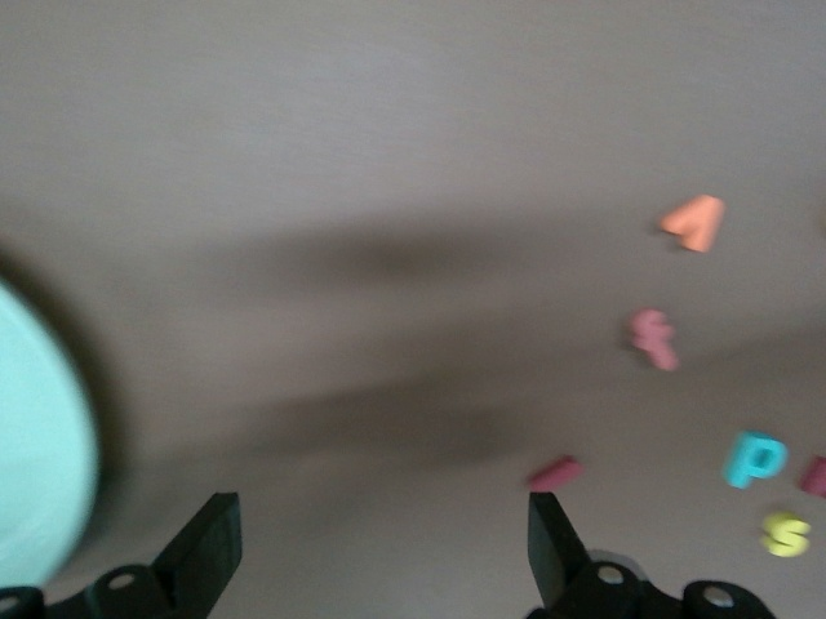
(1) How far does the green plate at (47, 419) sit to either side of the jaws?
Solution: 0.149 m left.
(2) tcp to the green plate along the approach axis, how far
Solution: Around 0.050 m.
